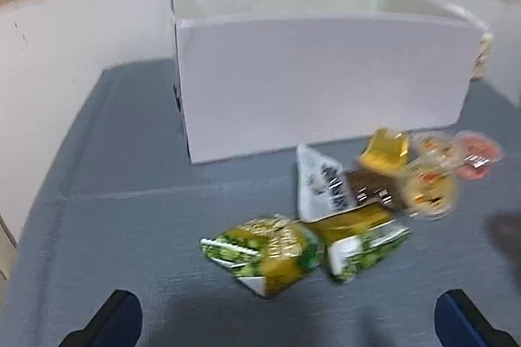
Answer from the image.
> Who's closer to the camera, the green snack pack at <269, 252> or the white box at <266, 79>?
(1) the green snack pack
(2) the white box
(1)
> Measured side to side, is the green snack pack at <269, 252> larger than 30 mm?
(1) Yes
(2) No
(1)
